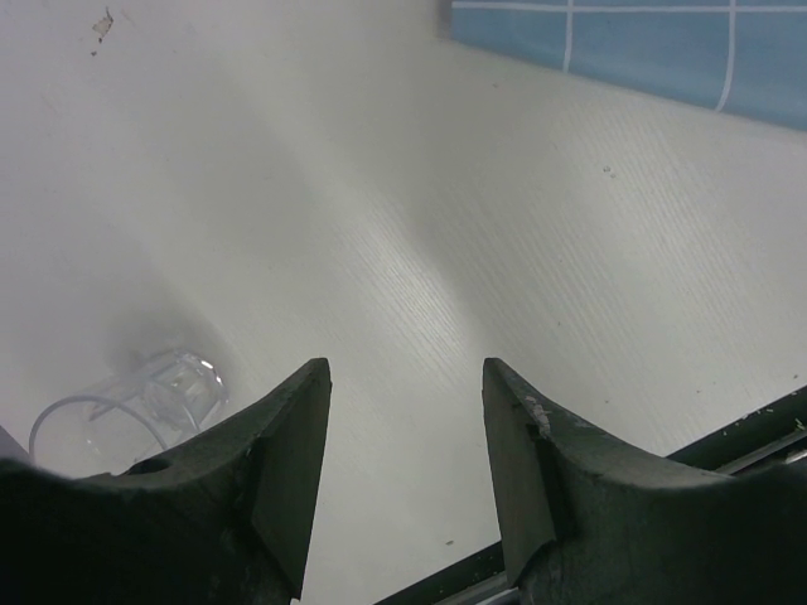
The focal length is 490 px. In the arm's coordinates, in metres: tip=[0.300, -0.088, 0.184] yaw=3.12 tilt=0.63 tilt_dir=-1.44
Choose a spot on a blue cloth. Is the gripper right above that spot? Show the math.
Blue cloth: pixel (724, 56)
Going straight down, the gripper lands at: (435, 264)
Gap right in the picture ~ 0.158 m
Gap up in the picture ~ 0.117 m
Picture right, in the arm's axes = (cos(yaw), sin(yaw)) = (cos(3.12), sin(3.12)) = (-1.000, 0.022)
Picture up, in the arm's axes = (-sin(yaw), cos(yaw)) = (-0.022, -1.000)
Move = gap right * picture right + gap up * picture up = 0.158 * (-1.000, 0.022) + 0.117 * (-0.022, -1.000) = (-0.161, -0.114) m
Target = tip + move = (0.300, -0.088) + (-0.161, -0.114) = (0.139, -0.202) m
Distance to move = sqrt((-0.161)**2 + (-0.114)**2) = 0.197 m
Lined up (within 0.02 m)? 0.197 >= 0.02, so no
